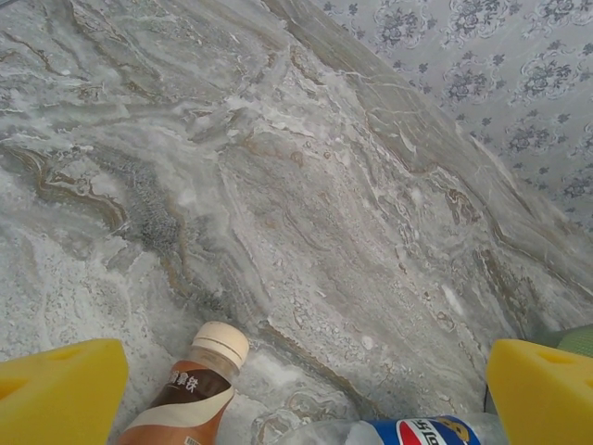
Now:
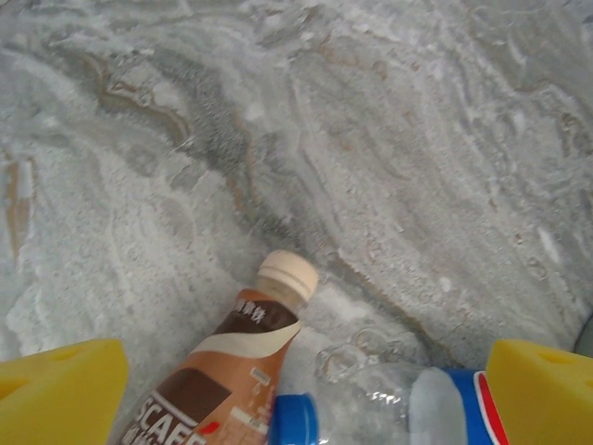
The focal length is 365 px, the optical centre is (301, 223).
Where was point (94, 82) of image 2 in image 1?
[34, 175]
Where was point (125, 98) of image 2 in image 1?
[64, 189]
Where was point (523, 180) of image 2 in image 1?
[425, 245]
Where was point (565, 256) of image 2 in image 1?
[468, 308]
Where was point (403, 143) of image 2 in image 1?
[321, 219]
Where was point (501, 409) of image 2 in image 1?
on the gripper
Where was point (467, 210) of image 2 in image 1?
[380, 274]
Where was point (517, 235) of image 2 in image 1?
[425, 293]
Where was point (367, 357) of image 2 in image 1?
[300, 420]
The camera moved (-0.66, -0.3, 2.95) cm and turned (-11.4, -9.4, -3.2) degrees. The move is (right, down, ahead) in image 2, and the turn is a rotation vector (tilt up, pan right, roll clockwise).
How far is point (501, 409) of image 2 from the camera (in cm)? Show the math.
Match in image 1: it moves with the camera, so can't triangulate
Estimated depth: about 8.7 cm
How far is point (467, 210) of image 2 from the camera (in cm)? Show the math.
Match in image 1: (380, 274)
Lens distortion: small
Corrected for the turn = (380, 274) rotated by (11.4, 9.4, 3.2) degrees = (444, 208)
Shift in x = 444 - 467 = -23 px
Pixels from centre = 444 - 301 = 143 px
Depth = (focal length * move right - pixels from centre * move ahead) / shift = (365 * (-0.66) - 143 * 2.95) / (-23) = (-240.9 - 421.85) / (-23) = -662.75 / (-23) = 28.8 cm
